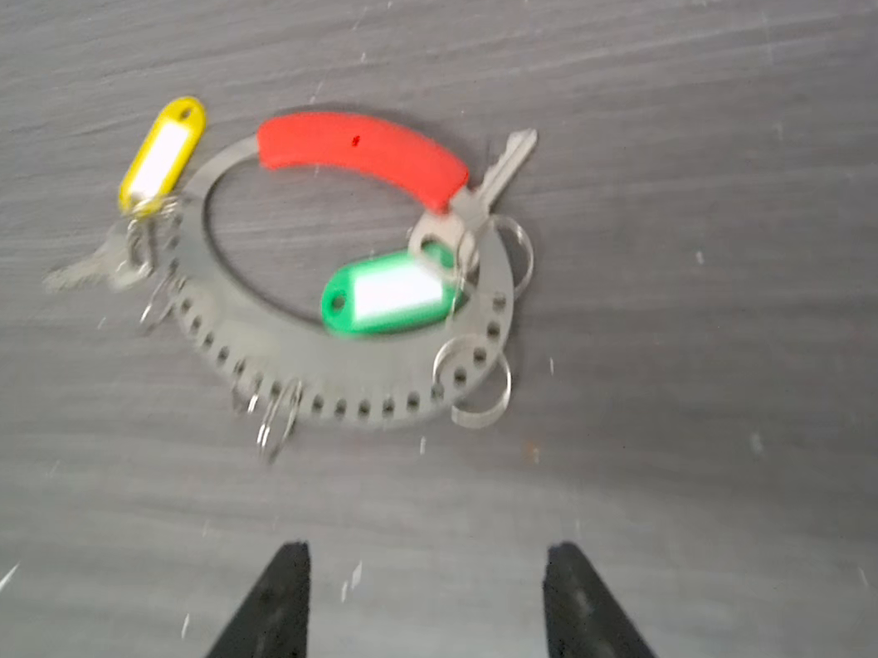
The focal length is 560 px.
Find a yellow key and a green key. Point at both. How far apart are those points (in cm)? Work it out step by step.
Yellow key: at (163, 148), depth ≈ 21.9 cm
Green key: at (391, 297), depth ≈ 17.7 cm
Offset in the image plane ≈ 10.5 cm
Depth offset = 21.9 - 17.7 = 4.2 cm
Total distance = √(offset in the image plane² + depth offset²) = √(10.5² + 4.2²) = 11.3 cm
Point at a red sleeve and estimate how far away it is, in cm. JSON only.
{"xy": [360, 153], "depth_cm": 19.0}
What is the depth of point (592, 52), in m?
0.181
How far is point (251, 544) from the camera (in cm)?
17.5
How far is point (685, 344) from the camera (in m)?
0.153
